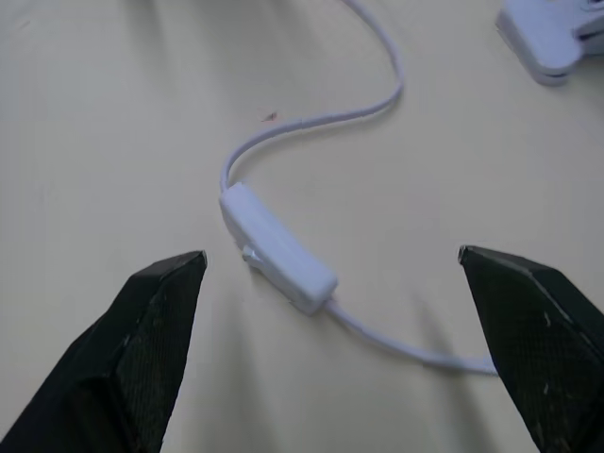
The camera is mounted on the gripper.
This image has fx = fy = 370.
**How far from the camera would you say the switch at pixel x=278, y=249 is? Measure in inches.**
5.7 inches

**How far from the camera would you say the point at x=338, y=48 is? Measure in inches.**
9.1 inches

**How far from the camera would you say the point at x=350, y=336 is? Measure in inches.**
6.0 inches

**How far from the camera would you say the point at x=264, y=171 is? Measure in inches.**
7.2 inches

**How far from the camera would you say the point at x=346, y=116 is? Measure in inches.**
8.0 inches

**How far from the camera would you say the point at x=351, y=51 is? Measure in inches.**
9.1 inches

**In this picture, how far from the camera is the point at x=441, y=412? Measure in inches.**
5.6 inches

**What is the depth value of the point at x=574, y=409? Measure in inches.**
2.4 inches

